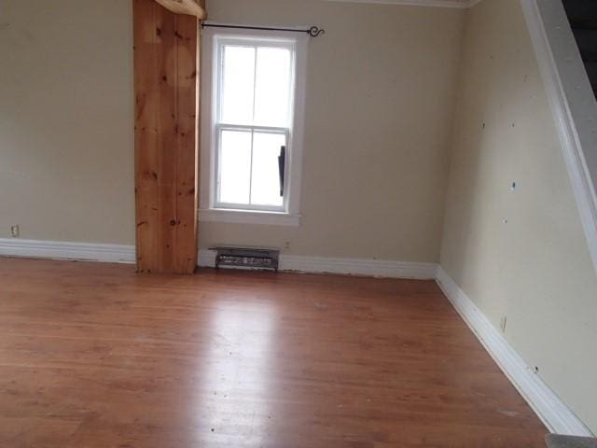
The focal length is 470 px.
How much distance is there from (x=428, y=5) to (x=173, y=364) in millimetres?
3424

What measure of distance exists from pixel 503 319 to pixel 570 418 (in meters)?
0.83

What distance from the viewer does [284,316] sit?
338 cm

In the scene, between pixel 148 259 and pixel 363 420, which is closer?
pixel 363 420

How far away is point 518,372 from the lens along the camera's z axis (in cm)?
259

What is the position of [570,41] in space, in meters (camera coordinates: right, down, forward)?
(1.35, -0.91, 2.35)

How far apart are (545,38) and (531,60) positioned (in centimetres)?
19

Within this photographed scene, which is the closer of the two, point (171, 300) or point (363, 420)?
point (363, 420)

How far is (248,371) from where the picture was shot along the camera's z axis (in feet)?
8.57

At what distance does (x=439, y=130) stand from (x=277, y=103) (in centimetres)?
145

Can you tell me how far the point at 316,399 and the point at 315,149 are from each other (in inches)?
94.7

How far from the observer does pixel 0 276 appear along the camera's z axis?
12.8 feet

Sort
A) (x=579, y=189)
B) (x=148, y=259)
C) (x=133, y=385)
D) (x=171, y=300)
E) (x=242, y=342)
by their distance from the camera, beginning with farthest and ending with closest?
1. (x=148, y=259)
2. (x=171, y=300)
3. (x=242, y=342)
4. (x=133, y=385)
5. (x=579, y=189)

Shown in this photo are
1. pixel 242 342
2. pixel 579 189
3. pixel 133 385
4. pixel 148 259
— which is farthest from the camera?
pixel 148 259

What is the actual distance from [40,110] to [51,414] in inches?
118

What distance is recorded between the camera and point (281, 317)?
11.0 ft

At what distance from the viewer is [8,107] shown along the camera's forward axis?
4.18 metres

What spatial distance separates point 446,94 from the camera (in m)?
4.10

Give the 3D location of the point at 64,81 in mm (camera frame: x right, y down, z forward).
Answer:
(-2041, -1242, 4137)

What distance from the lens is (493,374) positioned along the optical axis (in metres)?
2.71

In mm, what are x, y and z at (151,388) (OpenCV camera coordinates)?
(-742, 832, 2393)

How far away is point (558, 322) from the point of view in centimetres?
221
